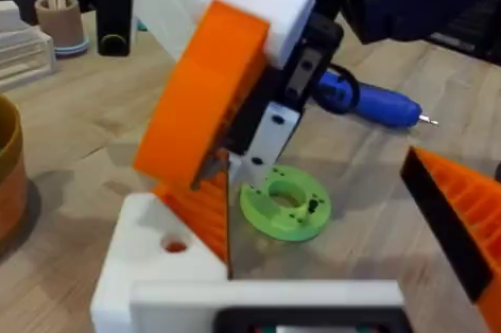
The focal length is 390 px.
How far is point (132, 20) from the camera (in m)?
0.286
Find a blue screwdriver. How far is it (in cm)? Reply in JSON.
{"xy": [381, 105], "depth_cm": 52.2}
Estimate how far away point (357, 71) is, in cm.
67.3
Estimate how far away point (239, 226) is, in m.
0.364
